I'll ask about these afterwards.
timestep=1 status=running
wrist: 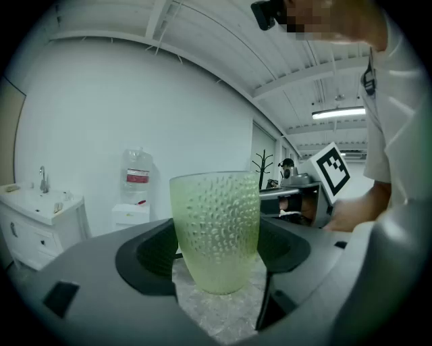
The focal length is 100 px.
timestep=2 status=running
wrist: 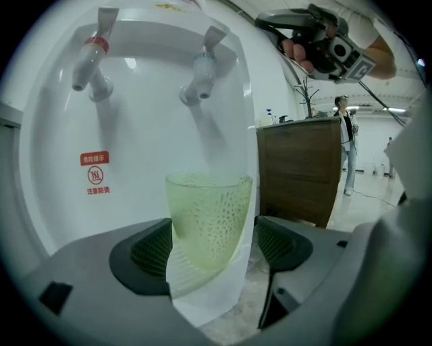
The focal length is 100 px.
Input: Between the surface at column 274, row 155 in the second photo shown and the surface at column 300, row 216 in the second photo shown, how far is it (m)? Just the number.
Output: 0.428
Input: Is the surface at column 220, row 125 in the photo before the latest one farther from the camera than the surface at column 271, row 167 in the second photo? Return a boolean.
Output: true
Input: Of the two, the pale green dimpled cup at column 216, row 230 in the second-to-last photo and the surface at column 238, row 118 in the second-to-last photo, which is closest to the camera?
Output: pale green dimpled cup at column 216, row 230 in the second-to-last photo
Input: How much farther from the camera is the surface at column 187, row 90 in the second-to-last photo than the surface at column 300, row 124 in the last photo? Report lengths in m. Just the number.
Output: 0.652
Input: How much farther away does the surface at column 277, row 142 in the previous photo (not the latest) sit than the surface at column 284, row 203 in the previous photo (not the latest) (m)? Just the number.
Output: 2.786
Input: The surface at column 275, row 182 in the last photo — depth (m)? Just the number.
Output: 0.611
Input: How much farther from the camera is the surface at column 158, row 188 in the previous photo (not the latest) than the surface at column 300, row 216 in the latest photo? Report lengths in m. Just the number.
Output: 0.480
